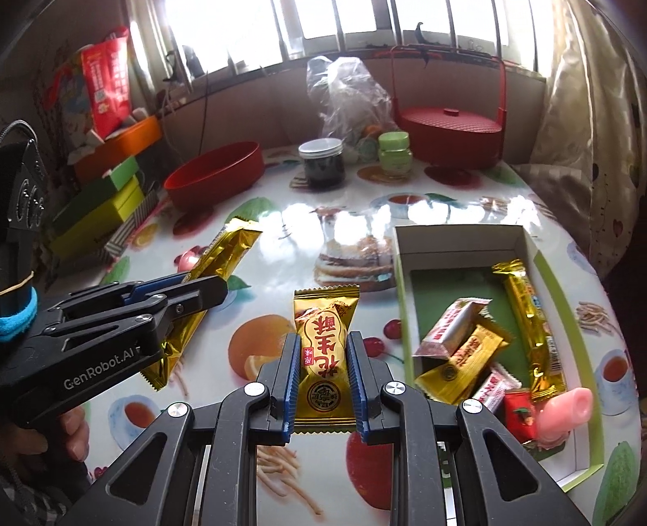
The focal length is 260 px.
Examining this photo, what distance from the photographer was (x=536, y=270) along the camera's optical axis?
0.594 ft

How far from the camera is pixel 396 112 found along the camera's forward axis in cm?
42.8

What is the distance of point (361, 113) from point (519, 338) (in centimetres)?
42.4

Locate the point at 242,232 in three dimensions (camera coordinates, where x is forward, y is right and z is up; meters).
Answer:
(0.162, -0.054, 0.021)

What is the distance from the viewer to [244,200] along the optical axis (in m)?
0.403

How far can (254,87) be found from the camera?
51.1cm

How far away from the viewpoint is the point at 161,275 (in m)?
0.304

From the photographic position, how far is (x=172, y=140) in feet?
1.936

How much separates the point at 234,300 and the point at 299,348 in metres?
0.165

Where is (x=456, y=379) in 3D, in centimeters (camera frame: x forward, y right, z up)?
(13.7, 8.8, -7.5)

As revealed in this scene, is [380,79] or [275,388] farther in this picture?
[380,79]

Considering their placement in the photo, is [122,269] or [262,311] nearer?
[262,311]

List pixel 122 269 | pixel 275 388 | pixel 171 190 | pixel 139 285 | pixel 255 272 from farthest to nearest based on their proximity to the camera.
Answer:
pixel 171 190 → pixel 122 269 → pixel 255 272 → pixel 139 285 → pixel 275 388

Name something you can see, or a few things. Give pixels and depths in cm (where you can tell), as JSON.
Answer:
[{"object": "pink jelly cup", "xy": [566, 414]}, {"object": "short gold peanut candy", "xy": [324, 356], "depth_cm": 10.4}, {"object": "long gold bar", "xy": [533, 319], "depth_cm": 14.5}, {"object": "open box", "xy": [458, 240], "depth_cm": 22.8}]

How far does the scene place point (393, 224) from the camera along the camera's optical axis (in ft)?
0.957

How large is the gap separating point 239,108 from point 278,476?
2.354ft

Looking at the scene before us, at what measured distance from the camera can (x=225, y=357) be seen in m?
0.201

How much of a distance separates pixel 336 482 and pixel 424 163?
18.31 inches
